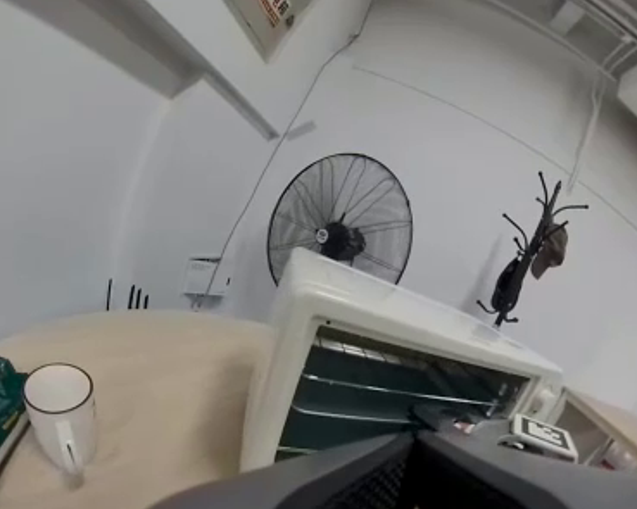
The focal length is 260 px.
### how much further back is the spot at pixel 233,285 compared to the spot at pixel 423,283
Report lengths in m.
0.24 m.

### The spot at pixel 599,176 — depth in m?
1.14 m.

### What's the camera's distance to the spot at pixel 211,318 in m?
0.69 m.

